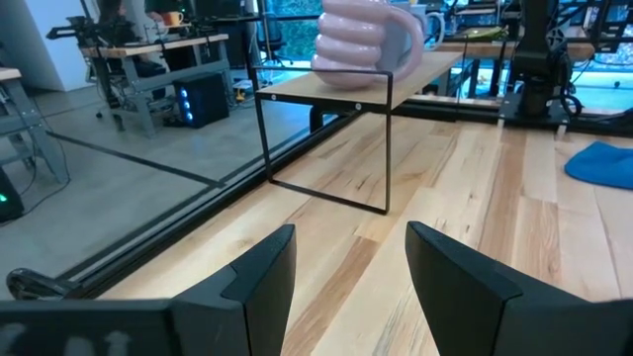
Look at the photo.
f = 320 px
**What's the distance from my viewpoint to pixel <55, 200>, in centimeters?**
Roughly 226.4 cm.

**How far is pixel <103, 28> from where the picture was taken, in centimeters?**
Maybe 301.8 cm.

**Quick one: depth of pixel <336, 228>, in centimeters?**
Estimated at 40.7 cm.

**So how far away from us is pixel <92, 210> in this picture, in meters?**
Estimated at 2.128 m.

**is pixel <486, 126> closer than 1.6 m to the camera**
yes

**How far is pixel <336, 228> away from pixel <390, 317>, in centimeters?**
Around 14.1 cm, point to point.

